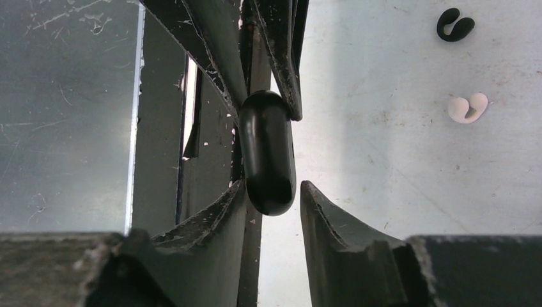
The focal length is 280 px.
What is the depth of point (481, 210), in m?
0.220
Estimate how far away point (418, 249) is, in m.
0.034
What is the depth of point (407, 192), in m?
0.236
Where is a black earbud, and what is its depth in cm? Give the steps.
Position in the image: (463, 27)
Edge pixels: (440, 17), (466, 35)
Span in the image = sqrt((466 - 440)**2 + (35 - 17)**2) = 32 px
Actual span ~ 2.5 cm
Depth = focal length * actual span / span in the image = 280 * 2.5 / 32 = 21.9 cm
